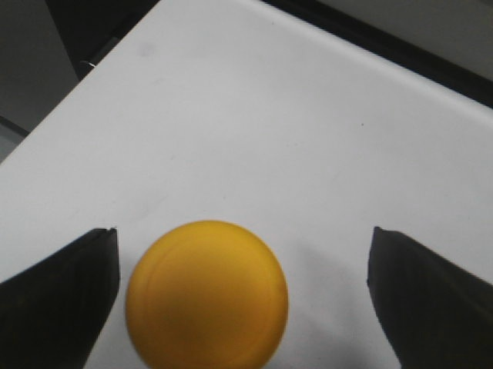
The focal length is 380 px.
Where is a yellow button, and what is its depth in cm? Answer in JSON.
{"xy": [208, 291], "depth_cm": 8.8}
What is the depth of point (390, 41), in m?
0.23
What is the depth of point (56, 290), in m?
0.07
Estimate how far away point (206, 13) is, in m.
0.23
